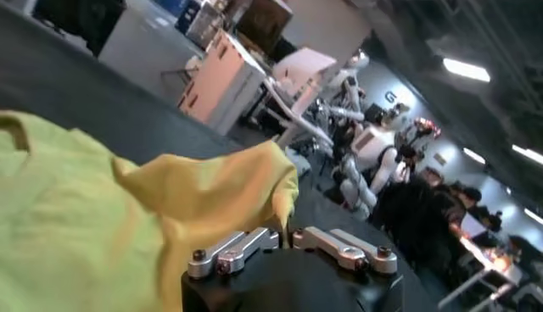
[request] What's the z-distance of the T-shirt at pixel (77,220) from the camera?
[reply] 23.9 centimetres
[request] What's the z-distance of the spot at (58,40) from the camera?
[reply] 43.1 centimetres
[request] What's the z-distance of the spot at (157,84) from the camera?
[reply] 279.1 centimetres
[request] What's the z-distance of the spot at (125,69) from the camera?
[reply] 255.5 centimetres
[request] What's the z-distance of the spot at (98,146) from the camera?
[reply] 28.8 centimetres
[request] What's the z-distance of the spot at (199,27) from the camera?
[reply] 584.3 centimetres
